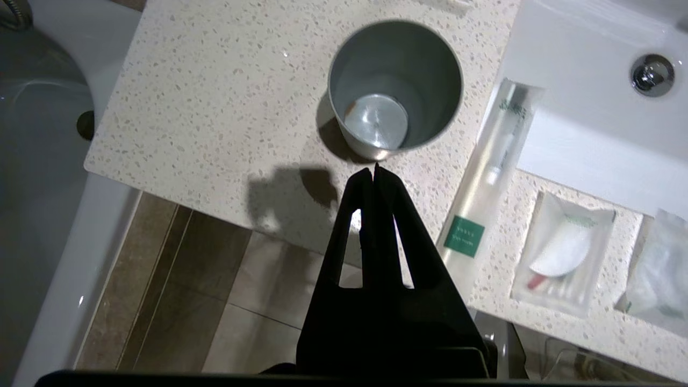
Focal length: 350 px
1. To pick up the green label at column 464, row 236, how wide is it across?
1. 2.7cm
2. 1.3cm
1. 2.7cm
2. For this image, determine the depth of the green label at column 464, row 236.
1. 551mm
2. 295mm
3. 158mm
2. 295mm
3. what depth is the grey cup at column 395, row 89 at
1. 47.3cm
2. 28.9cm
2. 28.9cm
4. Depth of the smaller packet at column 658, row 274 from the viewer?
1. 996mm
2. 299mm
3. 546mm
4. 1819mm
2. 299mm
